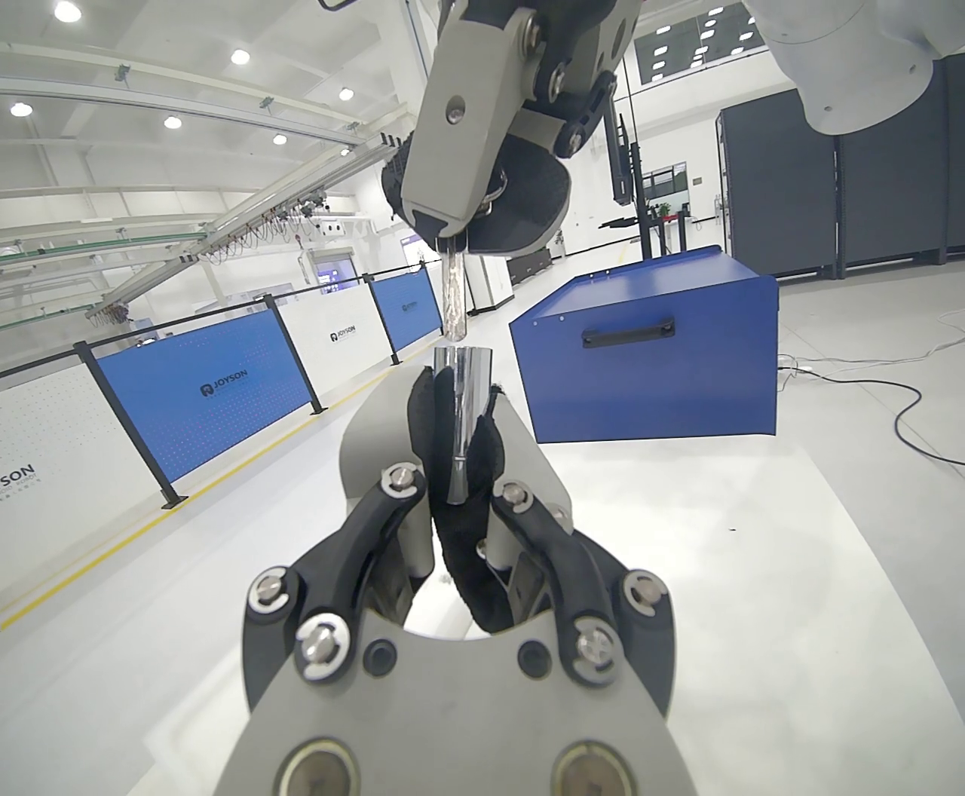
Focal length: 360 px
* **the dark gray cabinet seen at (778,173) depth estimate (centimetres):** 289
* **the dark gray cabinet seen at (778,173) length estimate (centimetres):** 150
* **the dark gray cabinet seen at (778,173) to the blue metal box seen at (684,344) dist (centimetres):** 385
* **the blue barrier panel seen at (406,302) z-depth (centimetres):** 506
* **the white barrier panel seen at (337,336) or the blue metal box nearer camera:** blue metal box
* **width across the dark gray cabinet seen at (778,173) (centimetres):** 89
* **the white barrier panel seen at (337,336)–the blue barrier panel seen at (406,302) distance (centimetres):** 142
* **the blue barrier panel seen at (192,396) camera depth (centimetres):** 268
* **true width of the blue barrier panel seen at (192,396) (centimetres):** 94
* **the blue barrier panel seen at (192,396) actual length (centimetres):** 133
